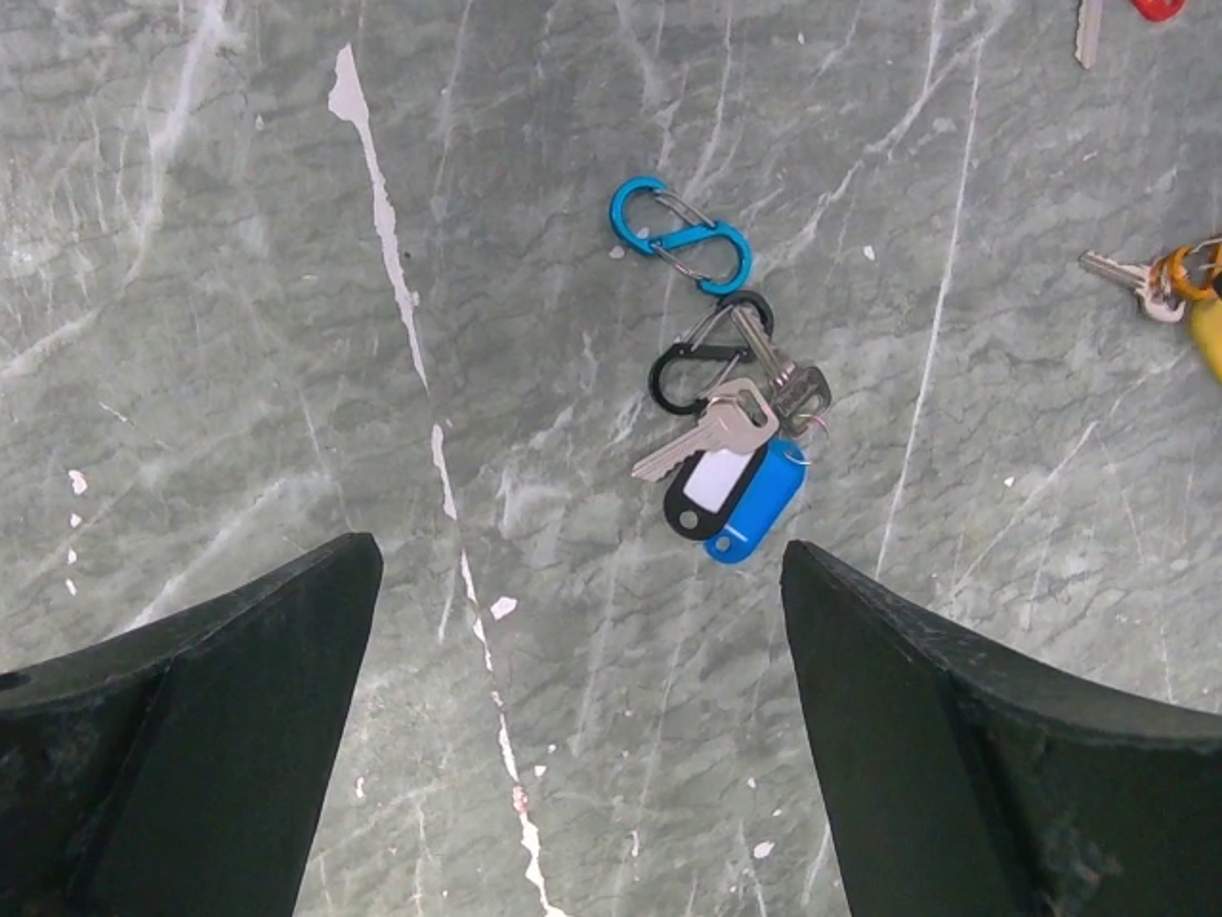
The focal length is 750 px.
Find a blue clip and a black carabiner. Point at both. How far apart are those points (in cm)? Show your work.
Blue clip: pixel (697, 230), depth ≈ 24.3 cm
Black carabiner: pixel (690, 348), depth ≈ 24.8 cm
Offset in the image plane ≈ 3.8 cm
Depth offset = 24.8 - 24.3 = 0.5 cm
Straight-line distance = √(offset in the image plane² + depth offset²) = √(3.8² + 0.5²) = 3.8 cm
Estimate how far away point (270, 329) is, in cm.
22.0
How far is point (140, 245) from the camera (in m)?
0.209
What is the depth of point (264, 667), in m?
0.103
